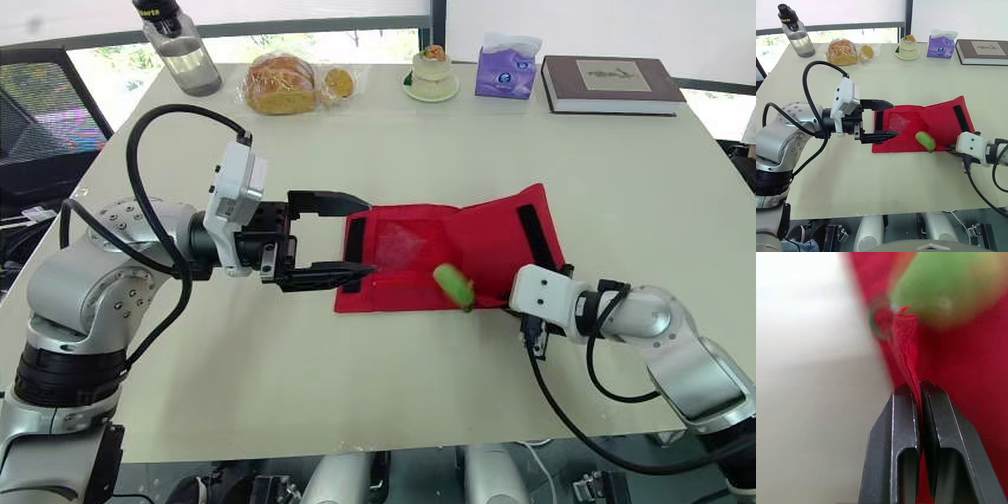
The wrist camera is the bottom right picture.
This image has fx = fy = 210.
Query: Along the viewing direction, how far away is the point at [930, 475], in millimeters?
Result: roughly 69mm
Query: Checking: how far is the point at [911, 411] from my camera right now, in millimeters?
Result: roughly 69mm
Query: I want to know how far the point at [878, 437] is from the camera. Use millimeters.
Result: roughly 63mm
